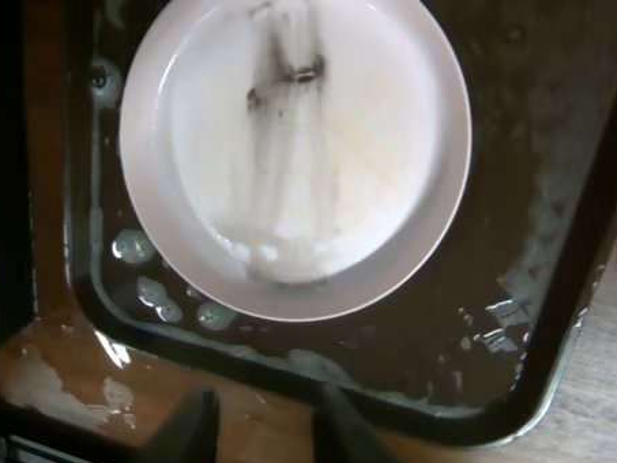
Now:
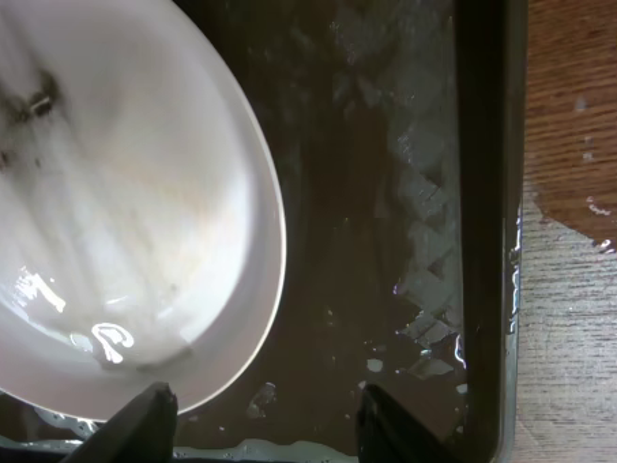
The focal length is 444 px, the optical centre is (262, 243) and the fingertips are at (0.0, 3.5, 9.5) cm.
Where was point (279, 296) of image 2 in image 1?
[423, 262]
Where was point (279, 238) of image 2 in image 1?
[446, 221]
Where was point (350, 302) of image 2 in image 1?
[463, 279]
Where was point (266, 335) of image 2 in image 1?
[393, 289]
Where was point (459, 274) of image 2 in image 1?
[547, 281]
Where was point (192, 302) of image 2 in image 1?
[345, 246]
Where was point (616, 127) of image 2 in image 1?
out of view
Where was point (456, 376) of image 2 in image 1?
[518, 356]
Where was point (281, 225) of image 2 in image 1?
[452, 213]
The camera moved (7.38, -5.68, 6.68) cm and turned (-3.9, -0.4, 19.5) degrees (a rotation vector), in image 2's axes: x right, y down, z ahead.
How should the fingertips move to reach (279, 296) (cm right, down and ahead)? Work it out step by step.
In image 1: (423, 262)
Lens distortion: small
Without the rotation = (423, 262) rotated by (3.9, 0.4, -19.5) degrees = (419, 177)
Disparity in x = 419 - 279 = 140 px
Pixels from centre = 419 - 262 = 157 px
Depth = (focal length * move right - pixels from centre * move ahead) / disparity = (444 * 7.38 - 157 * 6.68) / 140 = (3276.72 - 1048.76) / 140 = 2227.96 / 140 = 15.9 cm
Right of the camera = (x - centre x) * depth / focal length = (279 - 262) * 15.9 / 444 = 0.6 cm
Down from the camera = (y - centre y) * depth / focal length = (296 - 243) * 15.9 / 444 = 1.9 cm
From the fingertips = (right, down, depth) - fingertips = (0.6, 1.9, 15.9) - (0.0, 3.5, 9.5) = (0.6, -1.6, 6.4) cm
Would closing now pinch that exact spot? no
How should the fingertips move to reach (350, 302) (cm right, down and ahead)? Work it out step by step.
In image 1: (463, 279)
Lens distortion: small
Without the rotation = (463, 279) rotated by (3.9, 0.4, -19.5) degrees = (462, 179)
Disparity in y = 179 - 302 = -123 px
Pixels from centre = 179 - 243 = -64 px
Depth = (focal length * move down - pixels from centre * move ahead) / disparity = (444 * (-5.68) - (-64) * 6.68) / (-123) = (-2521.92 - (-427.52)) / (-123) = -2094.4 / (-123) = 17.0 cm
Right of the camera = (x - centre x) * depth / focal length = (350 - 262) * 17.0 / 444 = 3.4 cm
Down from the camera = (y - centre y) * depth / focal length = (302 - 243) * 17.0 / 444 = 2.3 cm
From the fingertips = (right, down, depth) - fingertips = (3.4, 2.3, 17.0) - (0.0, 3.5, 9.5) = (3.4, -1.2, 7.5) cm
Would closing now pinch that exact spot? no
